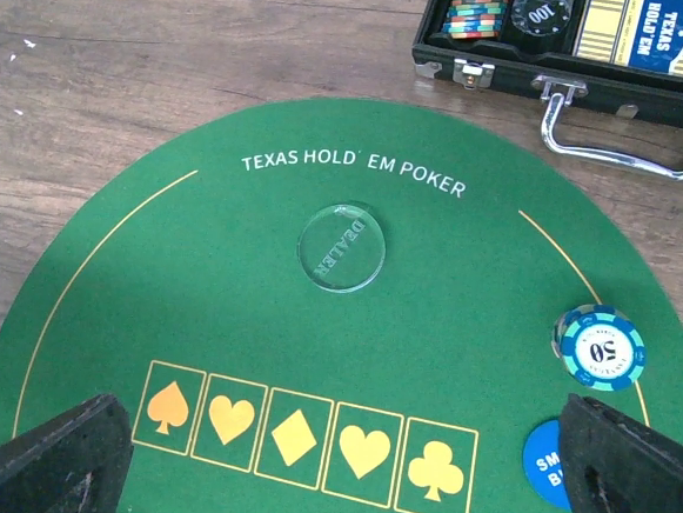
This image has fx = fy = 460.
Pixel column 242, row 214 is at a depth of 0.34 meters.
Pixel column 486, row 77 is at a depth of 0.31 meters.
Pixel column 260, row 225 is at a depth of 0.33 meters.
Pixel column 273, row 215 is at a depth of 0.33 meters.
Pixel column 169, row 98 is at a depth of 0.38 meters.
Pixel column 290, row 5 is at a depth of 0.38 meters.
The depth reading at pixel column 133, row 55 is 0.39 meters.
